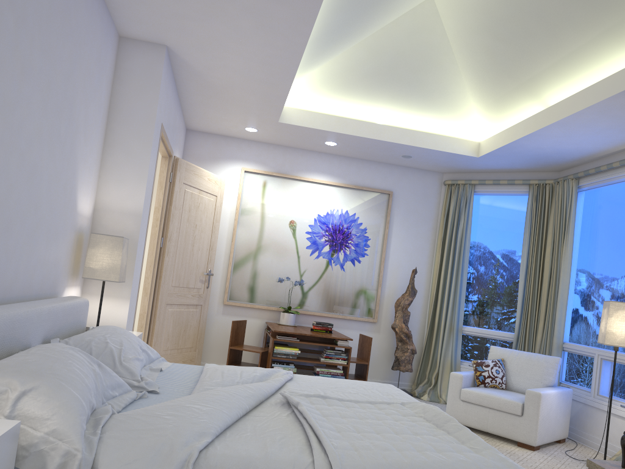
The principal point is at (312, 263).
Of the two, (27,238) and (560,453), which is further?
(560,453)

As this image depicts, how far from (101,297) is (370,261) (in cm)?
331

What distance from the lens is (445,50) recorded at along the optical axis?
15.2ft

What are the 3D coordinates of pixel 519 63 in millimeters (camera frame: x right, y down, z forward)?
(1609, -1554, 4208)

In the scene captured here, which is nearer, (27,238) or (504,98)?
(27,238)

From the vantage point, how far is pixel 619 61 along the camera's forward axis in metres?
3.56

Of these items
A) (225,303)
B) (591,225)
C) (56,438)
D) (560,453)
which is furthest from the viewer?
(225,303)

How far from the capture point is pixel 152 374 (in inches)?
105

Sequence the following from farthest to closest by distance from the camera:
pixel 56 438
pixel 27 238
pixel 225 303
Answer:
pixel 225 303
pixel 27 238
pixel 56 438

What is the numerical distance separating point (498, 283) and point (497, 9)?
2.83 metres

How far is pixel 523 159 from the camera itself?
5192 millimetres

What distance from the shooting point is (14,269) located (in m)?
2.29

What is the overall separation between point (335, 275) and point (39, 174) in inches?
150

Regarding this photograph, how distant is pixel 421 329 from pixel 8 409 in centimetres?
507

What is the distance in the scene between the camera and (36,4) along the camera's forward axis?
2153 mm

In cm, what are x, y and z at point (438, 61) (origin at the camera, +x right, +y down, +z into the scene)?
(110, -176, 470)

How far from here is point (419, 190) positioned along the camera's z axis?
609 centimetres

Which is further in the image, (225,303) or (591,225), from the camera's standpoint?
(225,303)

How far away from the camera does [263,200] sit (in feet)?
19.0

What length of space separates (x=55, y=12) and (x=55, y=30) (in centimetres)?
7

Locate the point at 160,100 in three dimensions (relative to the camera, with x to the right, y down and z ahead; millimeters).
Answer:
(-1030, -1102, 3654)

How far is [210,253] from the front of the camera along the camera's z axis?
545cm

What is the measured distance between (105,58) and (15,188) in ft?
4.70
